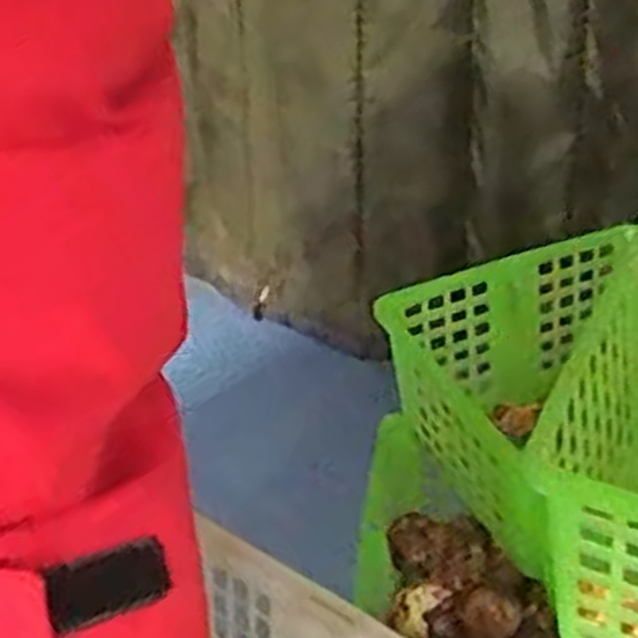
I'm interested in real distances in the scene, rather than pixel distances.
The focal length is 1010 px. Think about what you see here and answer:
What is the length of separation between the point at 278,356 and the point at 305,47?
0.484m

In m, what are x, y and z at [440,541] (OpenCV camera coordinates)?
(0.074, 0.133, 0.627)

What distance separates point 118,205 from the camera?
320mm

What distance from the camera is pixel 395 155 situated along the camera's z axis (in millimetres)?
1279

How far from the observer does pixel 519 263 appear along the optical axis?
0.691 metres

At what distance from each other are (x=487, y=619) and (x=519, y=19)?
736 mm

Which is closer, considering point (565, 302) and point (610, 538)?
point (610, 538)

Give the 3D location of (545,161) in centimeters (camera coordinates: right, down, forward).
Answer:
(27.2, -18.9, 119.2)

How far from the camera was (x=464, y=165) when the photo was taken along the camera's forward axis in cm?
125.2

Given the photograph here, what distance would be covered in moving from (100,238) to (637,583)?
0.769ft

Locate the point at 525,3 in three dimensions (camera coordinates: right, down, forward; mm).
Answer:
(234, -357, 1109)

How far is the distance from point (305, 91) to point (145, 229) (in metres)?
0.998

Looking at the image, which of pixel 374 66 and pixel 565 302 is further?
pixel 374 66

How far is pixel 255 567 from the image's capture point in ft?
1.654

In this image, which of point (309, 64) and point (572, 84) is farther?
point (309, 64)

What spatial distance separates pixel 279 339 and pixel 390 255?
0.880 ft

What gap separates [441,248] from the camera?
1308 millimetres

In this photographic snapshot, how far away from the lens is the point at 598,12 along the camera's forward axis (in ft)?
3.504

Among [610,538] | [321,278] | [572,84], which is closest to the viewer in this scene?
[610,538]

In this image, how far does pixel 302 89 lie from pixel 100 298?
40.24 inches

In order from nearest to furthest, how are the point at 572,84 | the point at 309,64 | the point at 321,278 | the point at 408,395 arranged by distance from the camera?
the point at 408,395 < the point at 572,84 < the point at 309,64 < the point at 321,278

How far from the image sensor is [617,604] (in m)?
0.399

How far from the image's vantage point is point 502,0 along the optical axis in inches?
44.24
